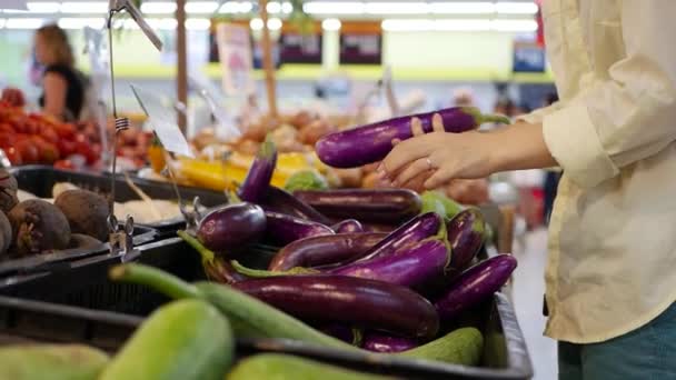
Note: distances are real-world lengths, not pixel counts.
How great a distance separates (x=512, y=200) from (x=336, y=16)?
472cm

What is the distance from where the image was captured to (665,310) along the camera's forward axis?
143 cm

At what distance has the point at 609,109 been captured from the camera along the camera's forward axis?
1.32m

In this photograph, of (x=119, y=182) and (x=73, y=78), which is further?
(x=73, y=78)

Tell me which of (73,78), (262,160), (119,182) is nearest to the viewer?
(262,160)

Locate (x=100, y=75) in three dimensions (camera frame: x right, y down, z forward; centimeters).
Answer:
(-97, -47, 321)

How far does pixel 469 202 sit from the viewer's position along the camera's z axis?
9.64 feet

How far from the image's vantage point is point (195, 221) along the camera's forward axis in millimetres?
1723

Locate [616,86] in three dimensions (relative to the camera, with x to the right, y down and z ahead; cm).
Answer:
(47, -17, 132)

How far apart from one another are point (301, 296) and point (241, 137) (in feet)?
8.15

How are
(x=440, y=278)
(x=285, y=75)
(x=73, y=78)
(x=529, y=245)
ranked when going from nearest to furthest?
(x=440, y=278) → (x=73, y=78) → (x=529, y=245) → (x=285, y=75)

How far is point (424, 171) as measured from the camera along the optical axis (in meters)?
1.39

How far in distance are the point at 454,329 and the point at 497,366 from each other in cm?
34

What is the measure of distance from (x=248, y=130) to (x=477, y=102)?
7304 millimetres

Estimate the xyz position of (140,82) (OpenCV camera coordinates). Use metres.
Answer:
(-2.90, -1.58, 11.55)

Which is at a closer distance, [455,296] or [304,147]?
[455,296]

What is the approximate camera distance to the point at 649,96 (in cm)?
128

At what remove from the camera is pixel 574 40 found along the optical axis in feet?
5.07

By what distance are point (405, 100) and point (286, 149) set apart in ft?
5.63

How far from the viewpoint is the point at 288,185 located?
2.33 meters

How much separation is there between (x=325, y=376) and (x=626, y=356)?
0.94 meters

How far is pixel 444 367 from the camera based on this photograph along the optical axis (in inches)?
32.0

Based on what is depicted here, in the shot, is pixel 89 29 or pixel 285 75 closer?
pixel 89 29
